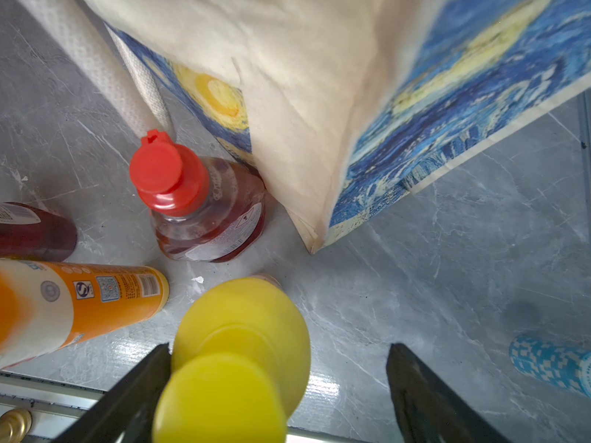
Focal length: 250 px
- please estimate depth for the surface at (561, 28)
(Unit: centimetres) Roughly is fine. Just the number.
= 9
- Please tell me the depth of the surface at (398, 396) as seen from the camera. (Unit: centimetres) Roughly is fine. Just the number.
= 9
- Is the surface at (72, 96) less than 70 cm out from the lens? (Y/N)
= Y
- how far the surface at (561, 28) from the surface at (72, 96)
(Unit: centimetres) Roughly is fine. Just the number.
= 46
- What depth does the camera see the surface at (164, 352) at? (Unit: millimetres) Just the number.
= 89
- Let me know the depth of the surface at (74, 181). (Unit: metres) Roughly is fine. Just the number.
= 0.29
